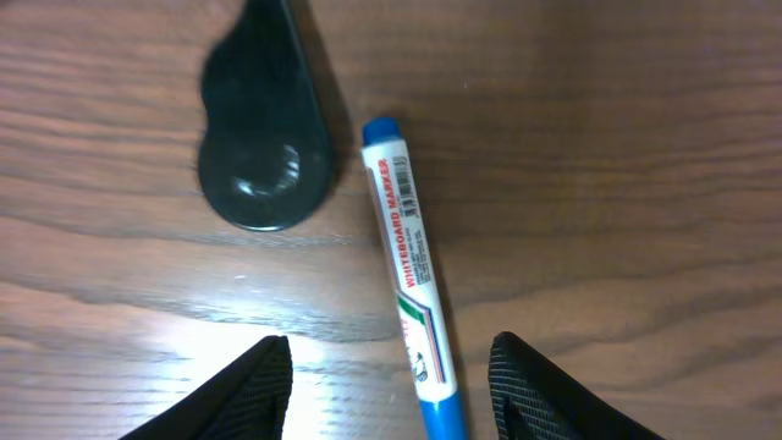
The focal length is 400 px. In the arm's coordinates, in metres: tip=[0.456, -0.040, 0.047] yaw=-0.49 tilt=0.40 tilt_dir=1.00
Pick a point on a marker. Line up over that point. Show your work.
Marker: pixel (386, 159)
Spot straight below the gripper: (382, 305)
Gap right in the picture ≈ 0.000 m
Gap up in the picture ≈ 0.053 m
Picture right, in the arm's axes = (cos(yaw), sin(yaw)) = (cos(-0.49), sin(-0.49)) = (0.882, -0.471)
Picture up, in the arm's axes = (-sin(yaw), cos(yaw)) = (0.471, 0.882)
Move = gap right · picture right + gap up · picture up = 0.000 · (0.882, -0.471) + 0.053 · (0.471, 0.882) = (0.025, 0.047) m
Goal = tip + move = (0.456, -0.040) + (0.025, 0.047) = (0.481, 0.007) m
Distance to move = √(0.025² + 0.047²) = 0.053 m
Lined up before moving (within 0.02 m)? 0.053 ≥ 0.02, so no
